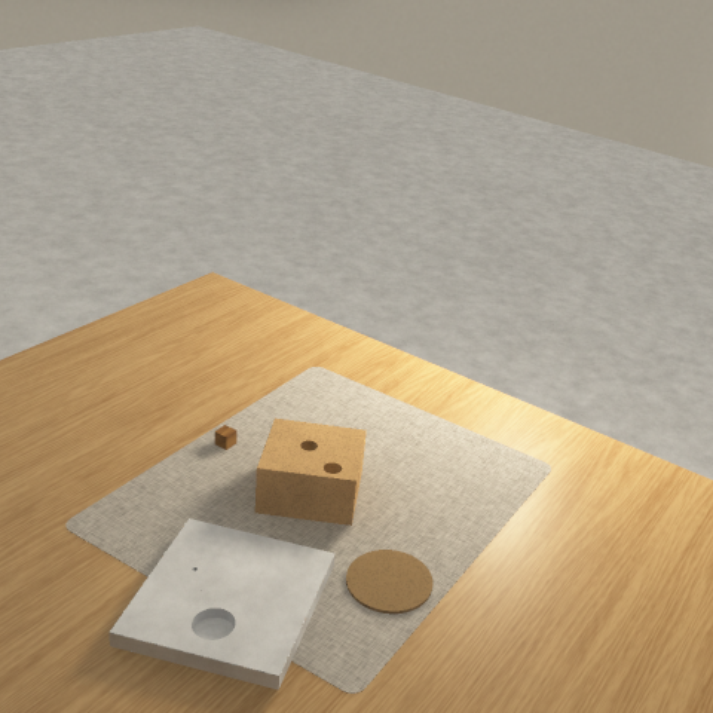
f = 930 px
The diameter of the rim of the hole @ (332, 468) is 0.8 inches.
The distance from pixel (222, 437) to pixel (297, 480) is 6.6 inches.
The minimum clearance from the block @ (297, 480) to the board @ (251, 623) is 2.1 inches.
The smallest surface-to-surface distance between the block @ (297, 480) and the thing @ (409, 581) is 2.0 inches.
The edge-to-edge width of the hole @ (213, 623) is 1.6 inches.
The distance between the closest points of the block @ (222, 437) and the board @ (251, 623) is 6.2 inches.
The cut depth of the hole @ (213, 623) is 0.5 inches.
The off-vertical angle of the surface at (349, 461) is 89 deg.
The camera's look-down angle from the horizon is 30 deg.
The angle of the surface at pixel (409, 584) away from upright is 90 deg.
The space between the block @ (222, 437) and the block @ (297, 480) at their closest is 2.3 inches.
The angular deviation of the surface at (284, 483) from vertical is 0 deg.
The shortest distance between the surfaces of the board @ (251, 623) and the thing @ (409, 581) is 0.7 inches.
